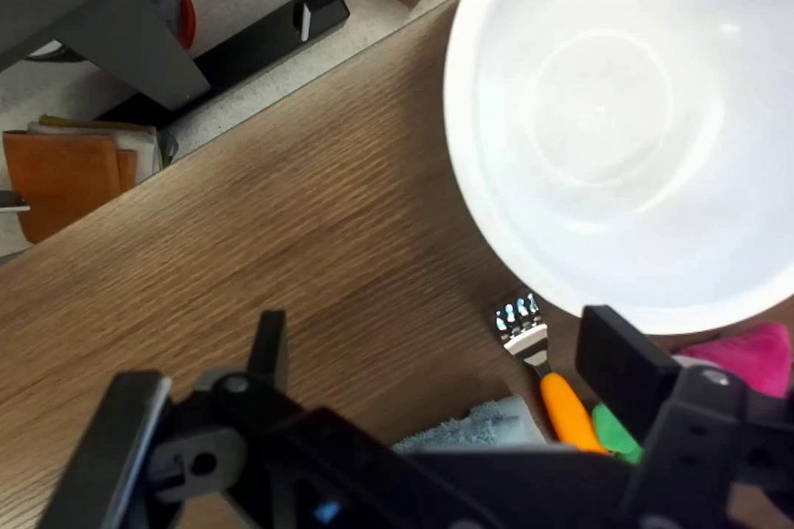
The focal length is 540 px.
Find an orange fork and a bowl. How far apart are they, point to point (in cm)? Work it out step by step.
Orange fork: pixel (559, 398), depth ~ 31.1 cm
Bowl: pixel (606, 110), depth ~ 29.0 cm
Difference in the image plane ~ 16.1 cm
Depth difference = 31.1 - 29.0 = 2.1 cm
Total distance = sqrt(difference in the image plane**2 + depth difference**2) = sqrt(16.1**2 + 2.1**2) = 16.2 cm
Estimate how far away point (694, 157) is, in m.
0.290
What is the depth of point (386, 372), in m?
0.312
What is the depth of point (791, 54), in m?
0.260
